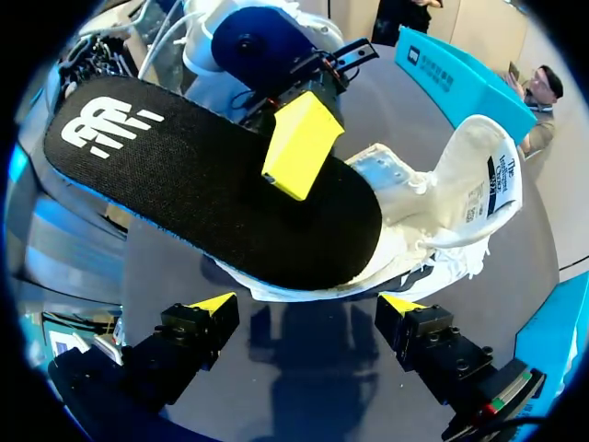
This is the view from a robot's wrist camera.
Compute the depth of point column 375, row 110 in camera coordinates. (Unit: centimetres) Format: JSON
Answer: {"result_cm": 29.4}
depth from camera for point column 188, row 254
(Unit: centimetres) Format: JSON
Answer: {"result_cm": 21.2}
i need the depth for point column 273, row 338
(Unit: centimetres) Format: JSON
Answer: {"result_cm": 17.6}
What is the true 3D distance from point column 271, row 61 to point column 188, row 254? (Unit: centimetres) Format: JSON
Answer: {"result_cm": 22.9}
Report the depth value at point column 271, row 61. (Unit: centimetres) Format: JSON
Answer: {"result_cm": 9.9}
camera-to-point column 385, row 92 minus camera-to-point column 363, row 388? (Unit: centimetres) Format: JSON
Answer: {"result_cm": 17.1}
